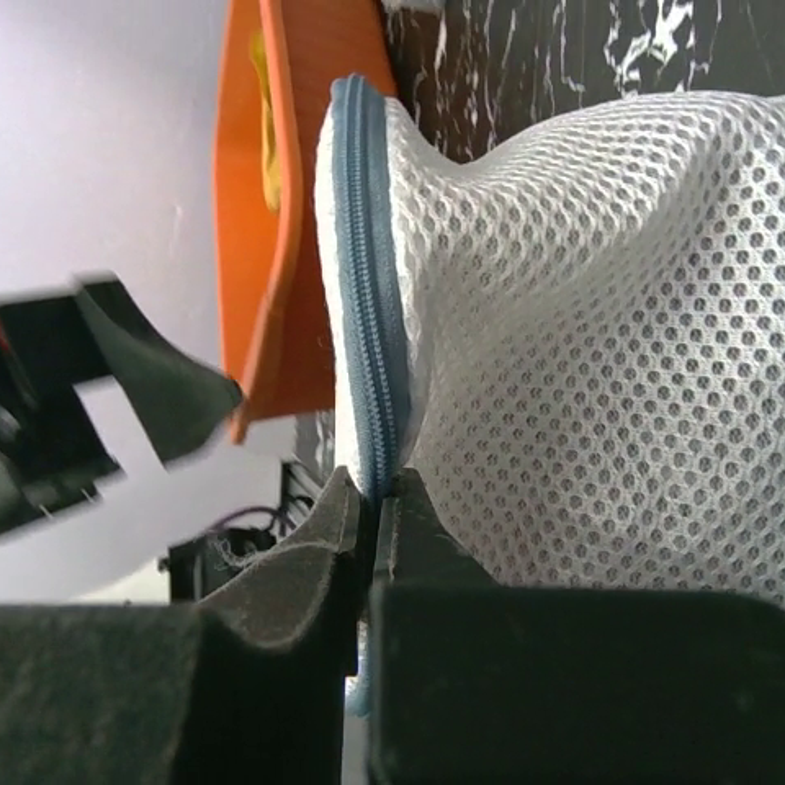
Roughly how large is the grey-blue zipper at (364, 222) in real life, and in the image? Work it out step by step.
Physical size ≈ 7.8 cm
Opposite edges: (350, 77), (389, 482)
Apparent size = sqrt((389 - 350)^2 + (482 - 77)^2) = 407 px
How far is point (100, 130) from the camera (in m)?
0.753
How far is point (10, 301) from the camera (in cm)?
32.0
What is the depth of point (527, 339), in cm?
14.0
